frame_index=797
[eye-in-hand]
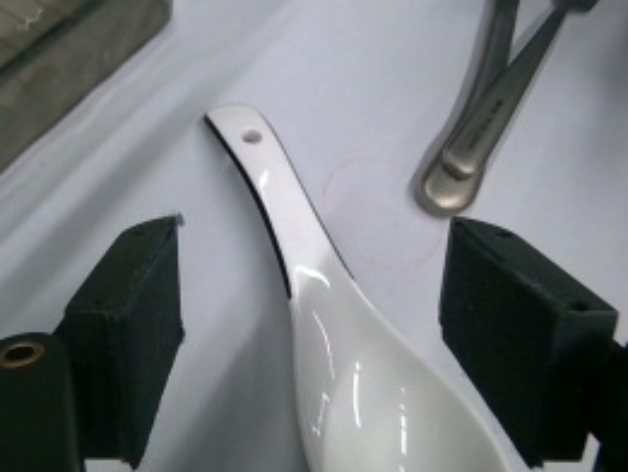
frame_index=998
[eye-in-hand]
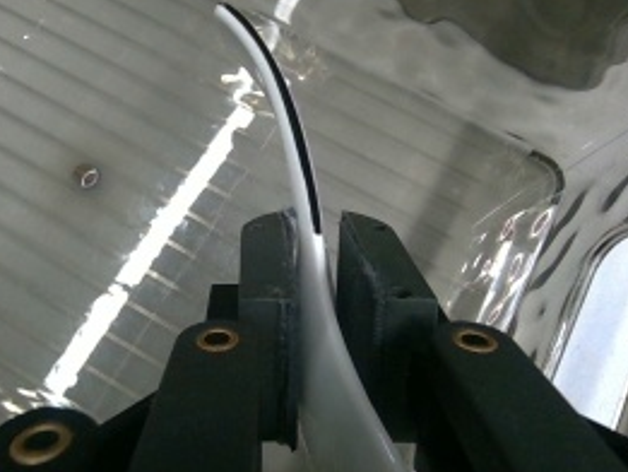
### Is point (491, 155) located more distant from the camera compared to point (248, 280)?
Yes.

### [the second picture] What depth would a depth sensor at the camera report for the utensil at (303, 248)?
98 mm.

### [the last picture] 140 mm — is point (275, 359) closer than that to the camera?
Yes.

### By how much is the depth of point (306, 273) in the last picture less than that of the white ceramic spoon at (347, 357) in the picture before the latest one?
24 mm.

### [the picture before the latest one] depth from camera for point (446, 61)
207 mm.

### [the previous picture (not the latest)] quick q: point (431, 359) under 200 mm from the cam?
Yes.

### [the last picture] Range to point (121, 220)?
151 mm.

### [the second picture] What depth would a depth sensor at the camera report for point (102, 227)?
150 mm.

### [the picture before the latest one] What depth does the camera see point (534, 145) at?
198 mm.

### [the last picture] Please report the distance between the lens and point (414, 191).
163 mm.

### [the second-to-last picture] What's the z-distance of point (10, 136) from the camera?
130 mm.

